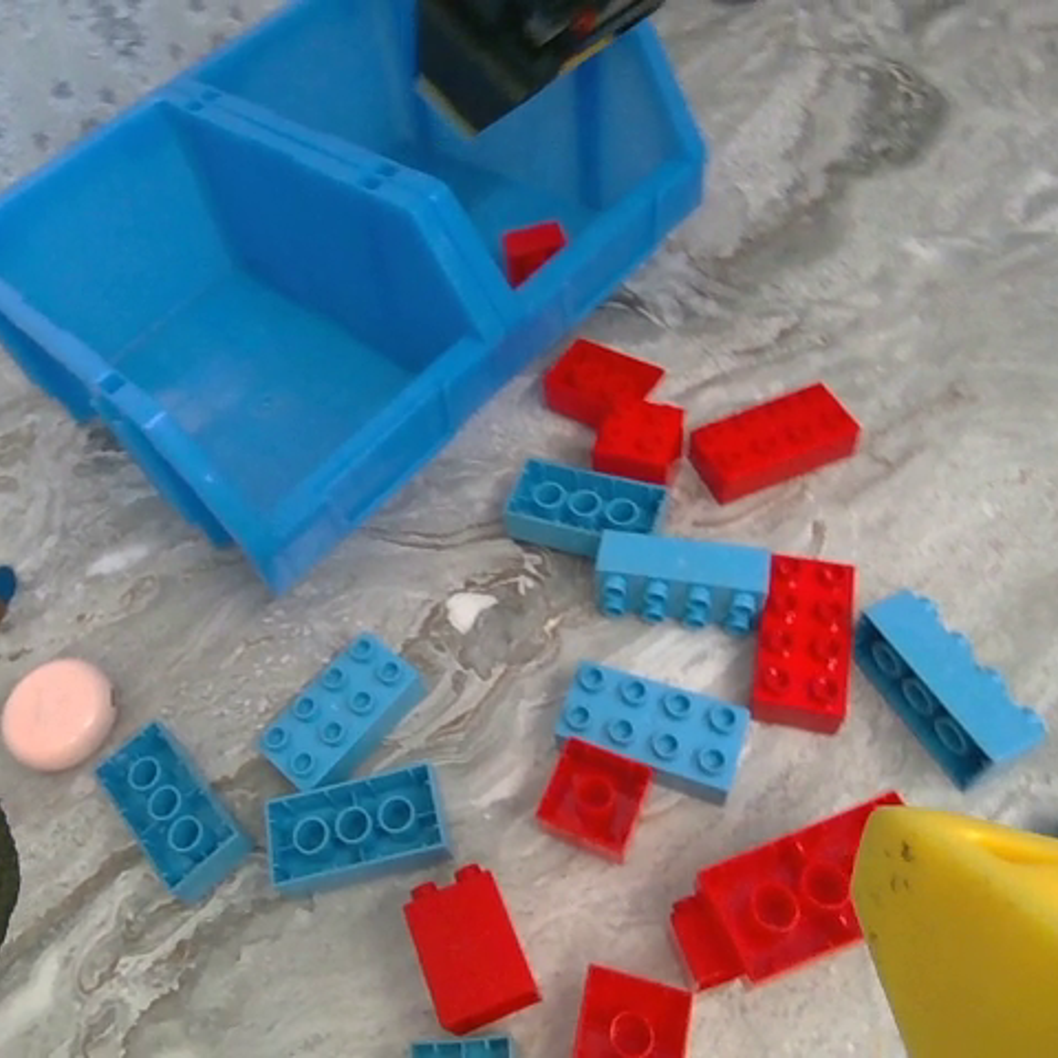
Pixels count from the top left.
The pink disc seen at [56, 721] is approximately 0.05 meters in width.
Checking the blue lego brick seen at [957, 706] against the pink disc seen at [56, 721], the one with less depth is the blue lego brick.
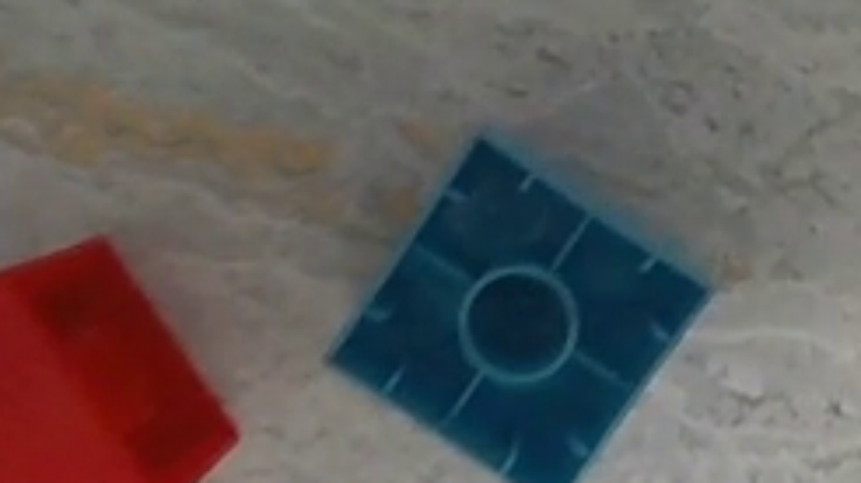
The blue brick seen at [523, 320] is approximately 0.03 meters in width.
